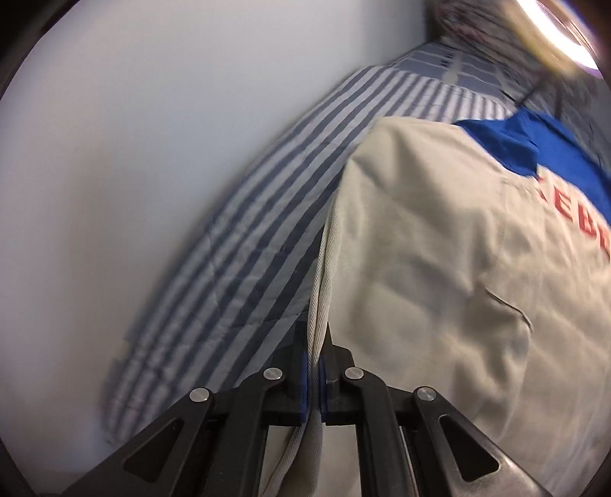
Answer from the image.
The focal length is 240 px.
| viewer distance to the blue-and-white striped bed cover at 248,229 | 0.198 m |
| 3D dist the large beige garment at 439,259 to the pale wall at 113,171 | 0.263 m |
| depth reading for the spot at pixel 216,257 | 0.193 m |
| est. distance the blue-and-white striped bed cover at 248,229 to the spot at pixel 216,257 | 0.037 m |
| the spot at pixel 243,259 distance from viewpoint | 0.186 m |
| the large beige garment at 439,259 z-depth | 0.143 m |
